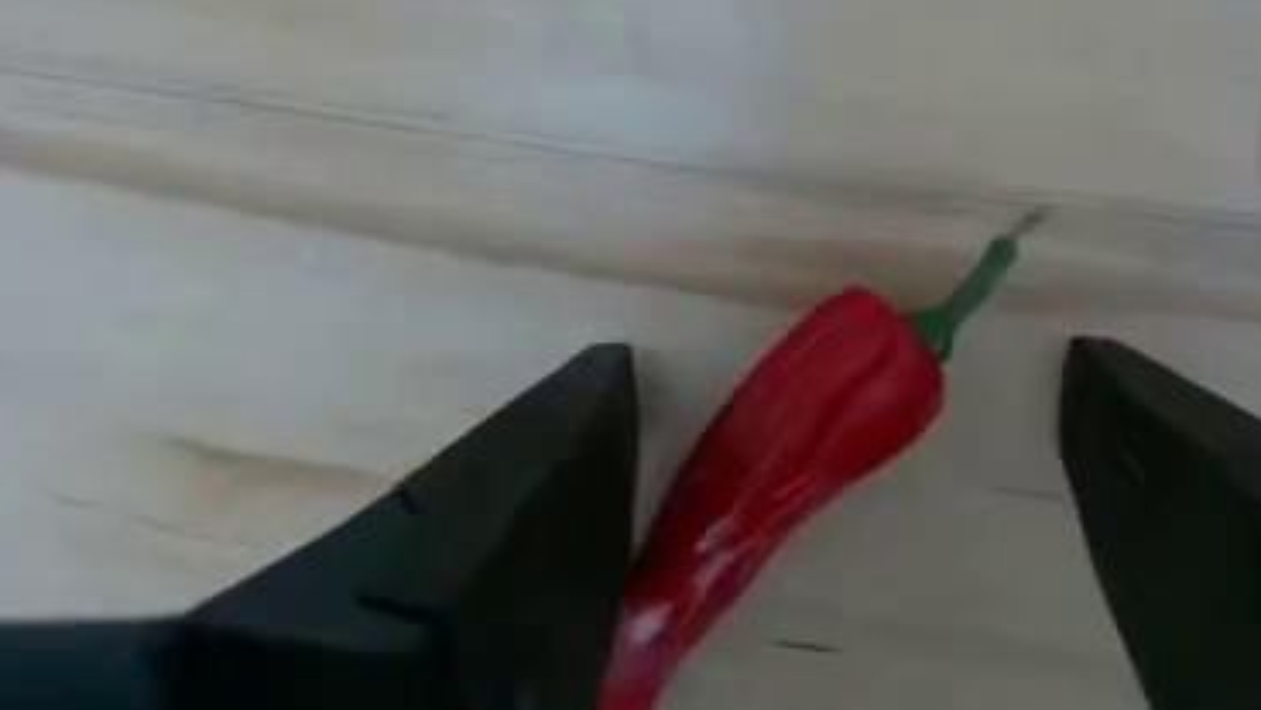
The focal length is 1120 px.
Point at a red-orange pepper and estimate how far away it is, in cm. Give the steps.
Pixel: (827, 409)
Opposite edges: (717, 418), (817, 507)
Apparent size = √((817 − 717)² + (507 − 418)²) = 134 px
True size ≈ 1.2 cm
Depth = focal length × true size ÷ apparent size = 1120 × 1.2 ÷ 134 = 10.0 cm
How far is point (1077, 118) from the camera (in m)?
0.110
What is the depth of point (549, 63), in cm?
11.5
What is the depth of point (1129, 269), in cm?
10.9
